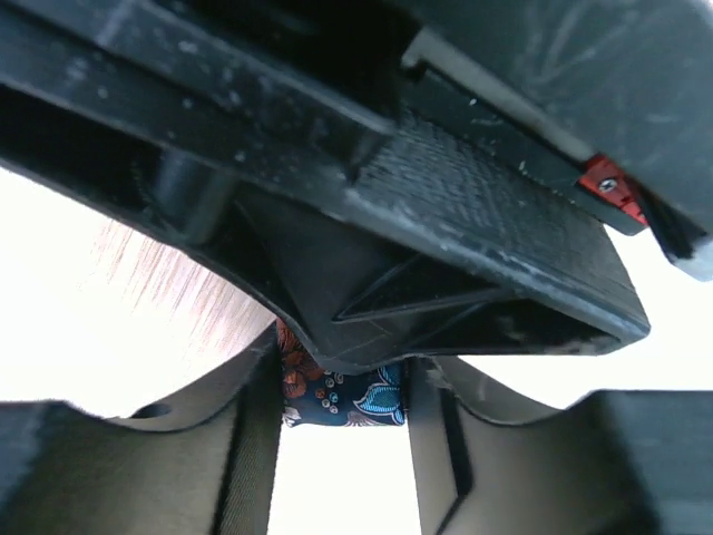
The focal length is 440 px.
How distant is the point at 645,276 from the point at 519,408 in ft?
0.343

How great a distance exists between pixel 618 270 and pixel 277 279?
0.190 ft

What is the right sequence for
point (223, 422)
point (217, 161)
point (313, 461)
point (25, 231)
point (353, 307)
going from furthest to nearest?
point (313, 461), point (25, 231), point (353, 307), point (223, 422), point (217, 161)

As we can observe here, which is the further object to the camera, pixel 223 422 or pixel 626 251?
pixel 626 251

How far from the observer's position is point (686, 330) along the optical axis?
15.0 cm

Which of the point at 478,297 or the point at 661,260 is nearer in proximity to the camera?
the point at 478,297

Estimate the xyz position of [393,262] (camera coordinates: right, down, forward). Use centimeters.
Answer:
(0.6, -0.1, 7.8)

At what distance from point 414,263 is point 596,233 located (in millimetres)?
30

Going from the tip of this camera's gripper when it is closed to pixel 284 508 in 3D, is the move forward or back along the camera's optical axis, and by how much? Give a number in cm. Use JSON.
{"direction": "forward", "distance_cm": 2.4}

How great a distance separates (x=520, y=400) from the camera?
0.249 ft

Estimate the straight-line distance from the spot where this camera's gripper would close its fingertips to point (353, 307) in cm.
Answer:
6.2

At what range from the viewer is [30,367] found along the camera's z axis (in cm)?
15.6

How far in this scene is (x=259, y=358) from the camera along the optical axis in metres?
0.100

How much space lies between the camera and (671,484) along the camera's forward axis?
31 millimetres

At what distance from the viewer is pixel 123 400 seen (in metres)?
0.160

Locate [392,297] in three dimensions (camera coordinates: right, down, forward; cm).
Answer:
(0.6, 0.5, 7.9)

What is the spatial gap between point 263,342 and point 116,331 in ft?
0.237

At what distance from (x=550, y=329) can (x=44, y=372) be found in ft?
0.560

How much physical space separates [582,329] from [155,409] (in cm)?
7.0

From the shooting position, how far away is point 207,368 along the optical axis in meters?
0.156

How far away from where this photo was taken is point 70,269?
14.5cm

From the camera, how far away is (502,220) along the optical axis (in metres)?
0.059

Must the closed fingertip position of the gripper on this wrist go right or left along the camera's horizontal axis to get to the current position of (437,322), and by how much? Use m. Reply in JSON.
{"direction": "right", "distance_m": 0.020}

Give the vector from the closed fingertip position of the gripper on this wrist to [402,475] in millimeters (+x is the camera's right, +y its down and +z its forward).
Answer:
(21, 62, 20)

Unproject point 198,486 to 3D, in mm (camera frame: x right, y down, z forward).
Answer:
(-21, 28, 56)

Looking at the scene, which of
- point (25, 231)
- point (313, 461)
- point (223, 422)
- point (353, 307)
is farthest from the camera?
point (313, 461)

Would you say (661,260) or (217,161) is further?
(661,260)
